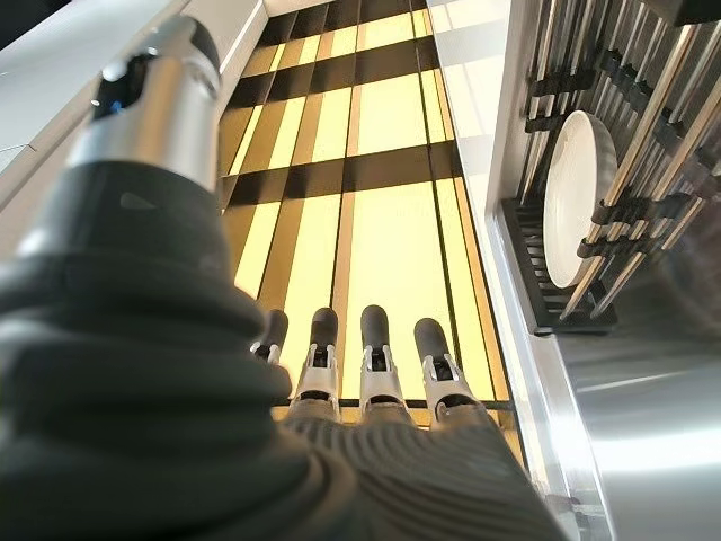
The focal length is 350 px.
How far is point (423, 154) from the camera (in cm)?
85.3
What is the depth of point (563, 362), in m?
0.412
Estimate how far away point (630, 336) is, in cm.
40.8
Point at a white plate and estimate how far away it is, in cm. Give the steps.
Pixel: (584, 168)
Endpoints: (551, 276), (597, 118)
Size in pixels = √((597 − 551)² + (276 − 118)²) = 165 px
True size ≈ 18.9 cm
Depth = focal length × true size ÷ size in pixels = 350 × 18.9 ÷ 165 = 40.1 cm
